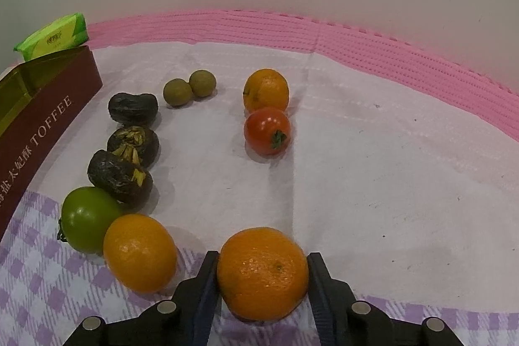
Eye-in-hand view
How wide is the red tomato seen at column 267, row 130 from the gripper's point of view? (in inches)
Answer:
Best guess: 1.1in.
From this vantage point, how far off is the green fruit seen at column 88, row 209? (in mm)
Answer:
106mm.
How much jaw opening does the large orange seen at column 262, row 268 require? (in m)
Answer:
It's about 0.038m across.
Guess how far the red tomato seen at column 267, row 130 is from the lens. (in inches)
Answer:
I'd say 6.1in.
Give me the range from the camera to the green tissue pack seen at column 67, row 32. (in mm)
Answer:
Approximately 287mm.
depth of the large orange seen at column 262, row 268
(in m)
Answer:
That's 0.098m.
